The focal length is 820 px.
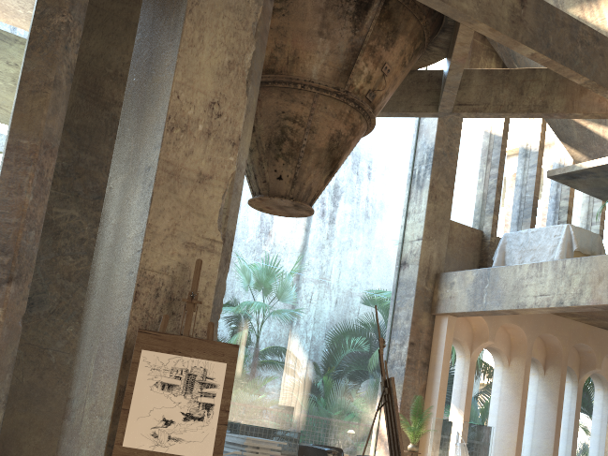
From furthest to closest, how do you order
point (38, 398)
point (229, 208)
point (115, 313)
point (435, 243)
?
point (435, 243)
point (38, 398)
point (229, 208)
point (115, 313)

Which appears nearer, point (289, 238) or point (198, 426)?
point (198, 426)

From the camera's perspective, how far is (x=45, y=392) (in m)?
9.08

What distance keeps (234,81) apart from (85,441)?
294cm

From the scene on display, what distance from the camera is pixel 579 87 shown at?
11.3m

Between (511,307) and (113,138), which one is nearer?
(113,138)

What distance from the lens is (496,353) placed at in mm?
52328

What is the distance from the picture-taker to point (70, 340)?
9.32 metres

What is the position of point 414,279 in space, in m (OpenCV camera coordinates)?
(1.88, 0.89, 14.08)

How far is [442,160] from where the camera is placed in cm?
1466

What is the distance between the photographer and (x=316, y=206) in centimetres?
5704

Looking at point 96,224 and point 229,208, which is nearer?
point 229,208

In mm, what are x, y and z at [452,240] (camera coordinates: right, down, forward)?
(2618, 226, 14705)

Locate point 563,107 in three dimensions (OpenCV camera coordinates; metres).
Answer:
(3.46, -1.60, 11.27)

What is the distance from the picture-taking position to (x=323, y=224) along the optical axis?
57078mm

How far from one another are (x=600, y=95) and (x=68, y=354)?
7.55 m

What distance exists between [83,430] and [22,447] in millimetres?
3397

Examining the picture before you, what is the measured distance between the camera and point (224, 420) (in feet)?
17.4

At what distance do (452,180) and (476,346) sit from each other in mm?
2974

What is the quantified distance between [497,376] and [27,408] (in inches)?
1808

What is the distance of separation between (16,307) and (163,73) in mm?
2304

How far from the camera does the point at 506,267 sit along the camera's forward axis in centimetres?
1292

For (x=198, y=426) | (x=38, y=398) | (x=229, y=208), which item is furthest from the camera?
(x=38, y=398)
